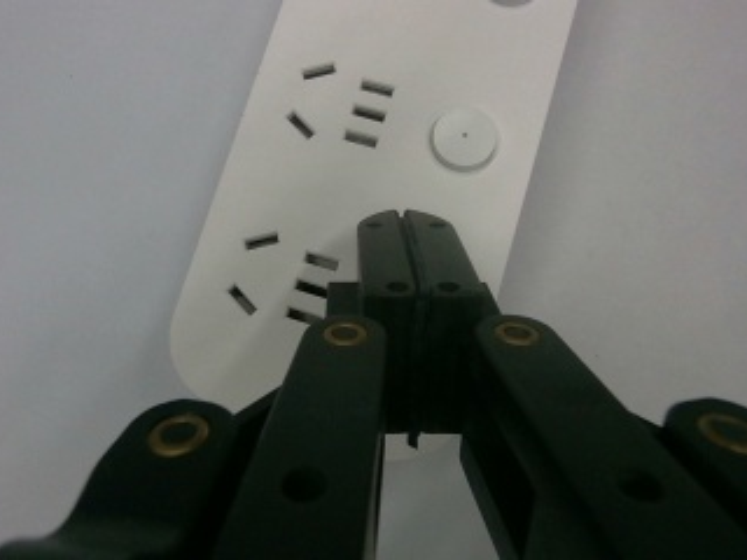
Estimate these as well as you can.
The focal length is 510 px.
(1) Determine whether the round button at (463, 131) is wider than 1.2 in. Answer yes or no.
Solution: No
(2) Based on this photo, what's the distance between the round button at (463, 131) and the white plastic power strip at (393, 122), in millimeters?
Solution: 16 mm or so.
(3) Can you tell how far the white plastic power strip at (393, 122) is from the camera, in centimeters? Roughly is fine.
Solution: Close to 12 cm.
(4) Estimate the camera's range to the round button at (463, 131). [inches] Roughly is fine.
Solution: Its depth is about 5 in.
